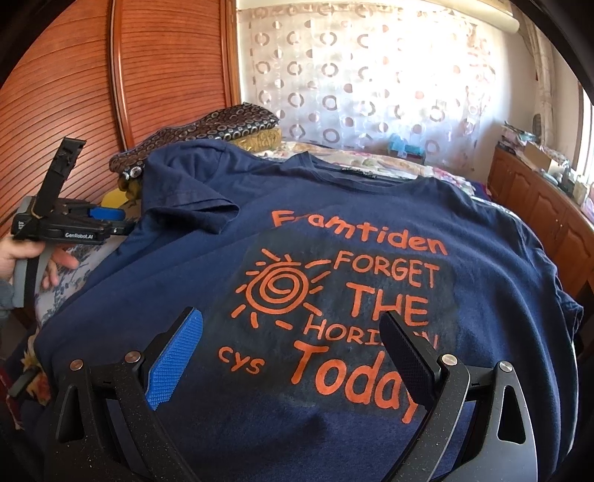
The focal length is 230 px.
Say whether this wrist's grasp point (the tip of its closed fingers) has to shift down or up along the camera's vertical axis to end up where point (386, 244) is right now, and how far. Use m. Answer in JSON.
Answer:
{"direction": "up", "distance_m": 0.038}

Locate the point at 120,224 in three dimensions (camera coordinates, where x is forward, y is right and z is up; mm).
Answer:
(221, -209, 26)

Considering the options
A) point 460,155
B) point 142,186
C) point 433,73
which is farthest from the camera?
point 460,155

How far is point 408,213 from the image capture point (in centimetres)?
25.1

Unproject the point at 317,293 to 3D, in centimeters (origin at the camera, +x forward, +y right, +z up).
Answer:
(16.8, 2.0, -3.6)

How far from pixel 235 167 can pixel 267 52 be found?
2.041m

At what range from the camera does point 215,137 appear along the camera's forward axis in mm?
319

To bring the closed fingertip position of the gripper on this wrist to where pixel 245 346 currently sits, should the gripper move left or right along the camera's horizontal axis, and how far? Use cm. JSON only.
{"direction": "left", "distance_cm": 3.1}

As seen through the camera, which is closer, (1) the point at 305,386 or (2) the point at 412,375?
(2) the point at 412,375

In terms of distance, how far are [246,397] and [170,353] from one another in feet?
0.197

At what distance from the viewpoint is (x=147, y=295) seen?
0.159 metres

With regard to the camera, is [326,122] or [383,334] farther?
[326,122]

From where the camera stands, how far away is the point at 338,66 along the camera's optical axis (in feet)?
4.766

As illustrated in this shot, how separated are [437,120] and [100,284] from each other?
2165 millimetres

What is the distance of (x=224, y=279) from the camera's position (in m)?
0.181

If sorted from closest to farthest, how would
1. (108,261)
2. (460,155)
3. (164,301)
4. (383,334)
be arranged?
(383,334) → (164,301) → (108,261) → (460,155)

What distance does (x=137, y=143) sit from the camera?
681 millimetres

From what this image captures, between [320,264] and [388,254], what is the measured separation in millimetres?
66

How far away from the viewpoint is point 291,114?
187.9 cm

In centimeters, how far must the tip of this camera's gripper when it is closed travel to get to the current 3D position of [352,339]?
4.6

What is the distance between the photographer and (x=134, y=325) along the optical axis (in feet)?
0.451

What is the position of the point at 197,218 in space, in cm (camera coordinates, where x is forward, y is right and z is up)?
(22.7, -9.9, 2.9)

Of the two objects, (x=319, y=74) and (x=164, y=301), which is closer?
(x=164, y=301)

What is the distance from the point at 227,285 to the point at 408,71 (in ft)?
6.747

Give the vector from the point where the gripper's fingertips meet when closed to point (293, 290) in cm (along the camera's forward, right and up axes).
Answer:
(4.3, 0.0, 0.2)

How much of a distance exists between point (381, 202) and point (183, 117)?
1010 mm

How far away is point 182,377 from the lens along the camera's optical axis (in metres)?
0.114
